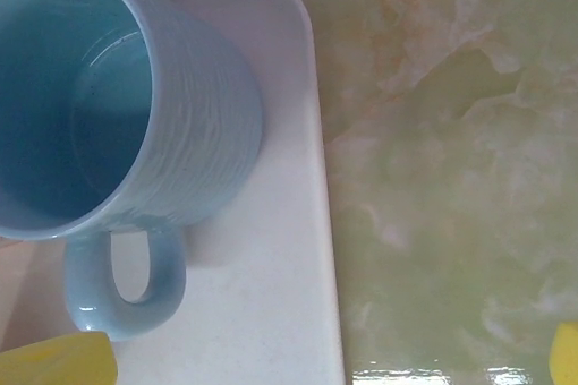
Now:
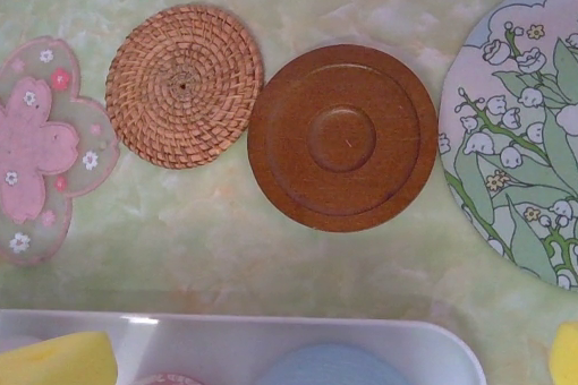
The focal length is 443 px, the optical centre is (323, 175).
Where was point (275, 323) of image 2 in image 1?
hidden
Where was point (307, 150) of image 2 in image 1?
out of view
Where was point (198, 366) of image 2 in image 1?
hidden
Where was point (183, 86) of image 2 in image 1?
out of view
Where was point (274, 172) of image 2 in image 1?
out of view
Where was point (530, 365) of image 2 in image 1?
[367, 14]
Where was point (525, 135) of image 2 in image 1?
out of view
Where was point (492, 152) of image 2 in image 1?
out of view
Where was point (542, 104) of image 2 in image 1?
out of view
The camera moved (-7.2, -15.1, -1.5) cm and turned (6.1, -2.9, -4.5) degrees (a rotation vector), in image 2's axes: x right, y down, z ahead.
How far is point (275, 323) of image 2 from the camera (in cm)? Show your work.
Match in image 1: hidden, so can't triangulate
Depth by eye ≈ 24.7 cm
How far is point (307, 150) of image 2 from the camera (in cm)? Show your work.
Match in image 1: out of view, so can't triangulate
Depth by eye ≈ 25.8 cm
